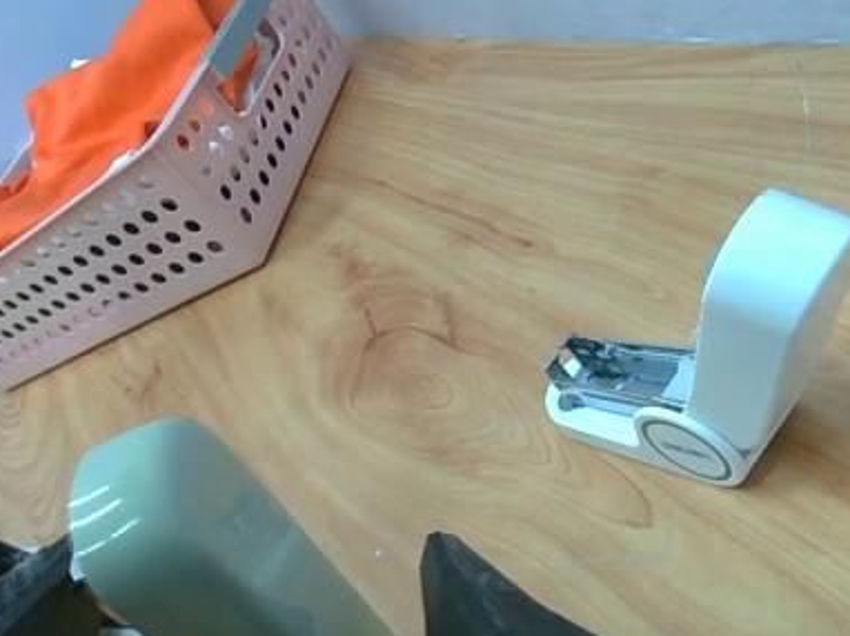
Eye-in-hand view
Which way should the end effector shift to line up with the pink basket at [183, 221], left or right? Answer: left
do i go right to grab the stapler at [697, 412]? Answer: Yes.
Along the line the hand is pointing, how far ahead of the fingertips does the stapler at [697, 412] lie? [centimeters] Answer: 3.5
Tell me how much farther the gripper must advance to line up with the pink basket. [centimeters] Answer: 27.2
